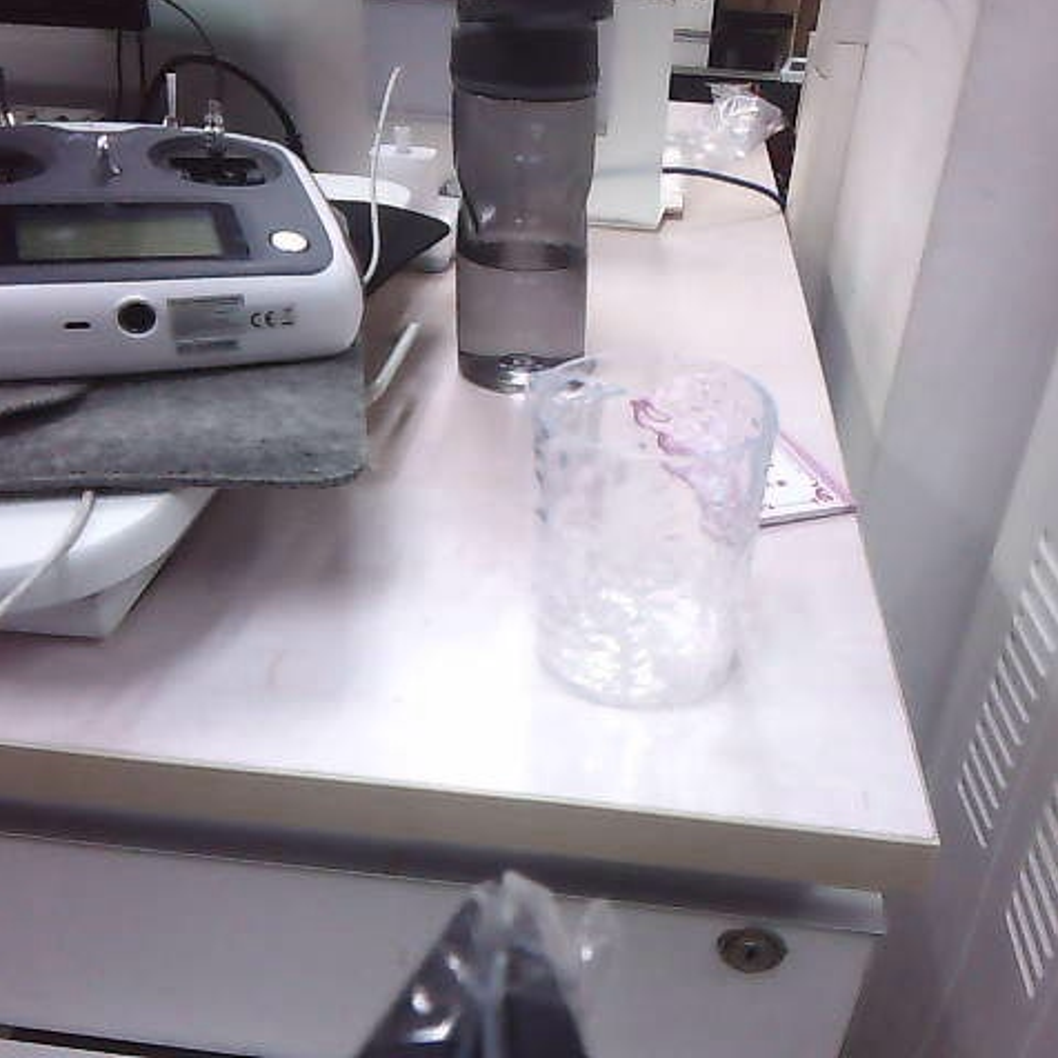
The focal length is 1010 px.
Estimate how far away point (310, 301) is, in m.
0.384
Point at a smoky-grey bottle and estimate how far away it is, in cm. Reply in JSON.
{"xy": [518, 203], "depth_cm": 49.4}
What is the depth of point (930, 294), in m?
0.518
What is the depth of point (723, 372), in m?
0.336
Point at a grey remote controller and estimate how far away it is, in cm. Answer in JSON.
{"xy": [103, 241], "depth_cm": 37.0}
